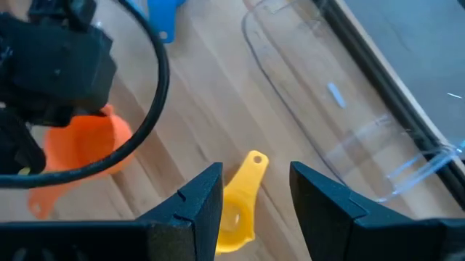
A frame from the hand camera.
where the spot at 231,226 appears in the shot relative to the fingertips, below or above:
below
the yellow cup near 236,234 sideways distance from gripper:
left 0.01 m
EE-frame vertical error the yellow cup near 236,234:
down 0.19 m
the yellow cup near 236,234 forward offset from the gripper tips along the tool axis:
0.15 m
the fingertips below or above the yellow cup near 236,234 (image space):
above
